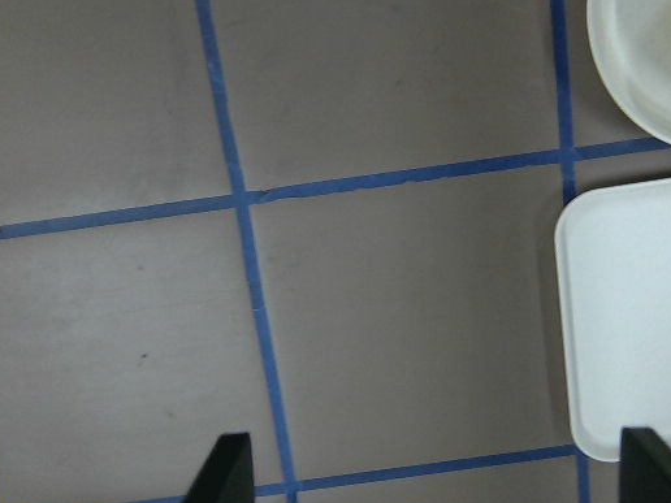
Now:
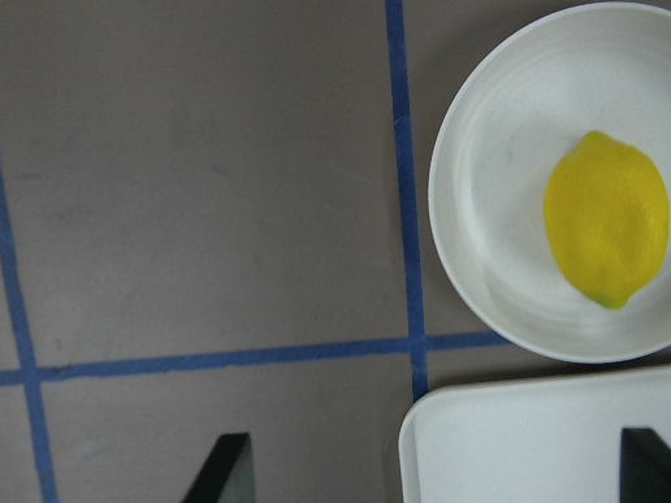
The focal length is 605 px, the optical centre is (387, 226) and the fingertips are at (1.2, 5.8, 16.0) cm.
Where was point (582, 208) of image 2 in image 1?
out of view
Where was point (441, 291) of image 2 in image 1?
[587, 107]
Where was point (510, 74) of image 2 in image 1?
out of view
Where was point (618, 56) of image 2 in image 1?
out of view
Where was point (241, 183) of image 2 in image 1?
[415, 19]
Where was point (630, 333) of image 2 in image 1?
out of view
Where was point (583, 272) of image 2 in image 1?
out of view
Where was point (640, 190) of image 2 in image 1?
out of view
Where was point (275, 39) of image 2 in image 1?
out of view
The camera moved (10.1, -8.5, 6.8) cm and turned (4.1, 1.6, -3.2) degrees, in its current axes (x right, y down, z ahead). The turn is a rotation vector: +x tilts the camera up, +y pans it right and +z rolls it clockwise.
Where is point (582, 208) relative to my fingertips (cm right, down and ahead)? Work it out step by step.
Same point in image 1: out of view, so can't triangulate
Depth by eye ≈ 30.6 cm
Right of the camera = (x − centre x) × depth / focal length = (582 − 387) × 30.6 / 605 = 9.9 cm
Down from the camera = (y − centre y) × depth / focal length = (208 − 226) × 30.6 / 605 = -0.9 cm
Offset = (right, down, depth) − fingertips = (9.9, -0.9, 30.6) − (1.2, 5.8, 16.0) = (8.7, -6.7, 14.6) cm
Between the fingers? no
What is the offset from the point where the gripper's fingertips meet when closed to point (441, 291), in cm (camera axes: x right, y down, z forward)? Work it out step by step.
Same point in image 1: (587, 107)
Lens distortion: small
With the camera's turn undone = (587, 107) rotated by (-4.1, -1.6, 3.2) degrees = (571, 163)
Parallax in x = 571 − 441 = 130 px
Pixels from centre = 571 − 387 = 184 px
Depth = (focal length × move right − pixels from centre × move ahead) / parallax = (605 × 10.1 − 184 × 6.8) / 130 = (6110.5 − 1251.2) / 130 = 4859.3 / 130 = 37.4 cm
Right of the camera = (x − centre x) × depth / focal length = (441 − 387) × 37.4 / 605 = 3.3 cm
Down from the camera = (y − centre y) × depth / focal length = (291 − 226) × 37.4 / 605 = 4.0 cm
Offset = (right, down, depth) − fingertips = (3.3, 4.0, 37.4) − (1.2, 5.8, 16.0) = (2.1, -1.8, 21.4) cm
Between the fingers? no
